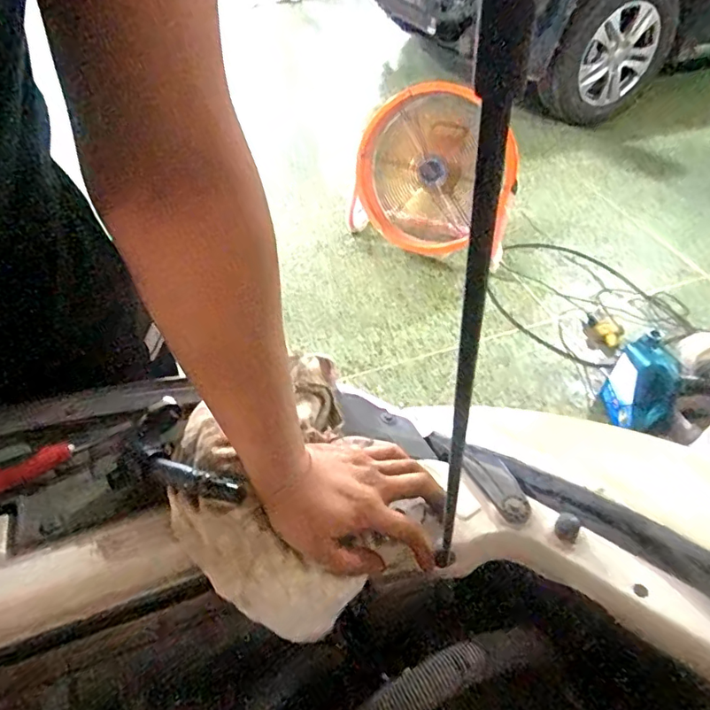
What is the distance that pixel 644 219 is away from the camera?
198.3 centimetres

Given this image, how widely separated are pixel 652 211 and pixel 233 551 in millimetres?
2139

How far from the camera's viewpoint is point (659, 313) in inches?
67.26

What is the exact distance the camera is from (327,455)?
18.94 inches

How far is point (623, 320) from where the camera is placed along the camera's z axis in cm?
167.9

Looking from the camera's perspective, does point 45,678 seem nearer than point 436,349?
Yes

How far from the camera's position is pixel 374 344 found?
160.2cm

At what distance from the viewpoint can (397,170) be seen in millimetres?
1778

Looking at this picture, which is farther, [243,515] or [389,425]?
[389,425]

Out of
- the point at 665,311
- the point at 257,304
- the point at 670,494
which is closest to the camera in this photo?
the point at 257,304

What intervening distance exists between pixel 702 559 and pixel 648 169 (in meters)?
2.395

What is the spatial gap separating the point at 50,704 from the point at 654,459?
0.598 m

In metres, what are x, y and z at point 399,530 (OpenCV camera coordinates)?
(0.038, 0.149, 0.446)

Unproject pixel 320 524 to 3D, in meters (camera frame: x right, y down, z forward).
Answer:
(-0.028, 0.139, 0.431)

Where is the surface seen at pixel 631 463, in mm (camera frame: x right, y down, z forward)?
(275, 108, 521)

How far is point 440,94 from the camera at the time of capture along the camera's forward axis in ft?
5.457

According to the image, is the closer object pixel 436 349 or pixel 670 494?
pixel 670 494

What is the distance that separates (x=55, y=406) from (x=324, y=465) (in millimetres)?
307

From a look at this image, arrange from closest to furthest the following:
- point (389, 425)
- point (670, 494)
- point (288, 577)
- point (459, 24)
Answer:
1. point (288, 577)
2. point (670, 494)
3. point (389, 425)
4. point (459, 24)

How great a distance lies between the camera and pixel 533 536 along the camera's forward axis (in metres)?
0.470

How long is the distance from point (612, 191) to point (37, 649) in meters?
2.225

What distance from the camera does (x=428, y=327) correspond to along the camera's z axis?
1638 mm

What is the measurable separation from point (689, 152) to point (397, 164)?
4.688 feet
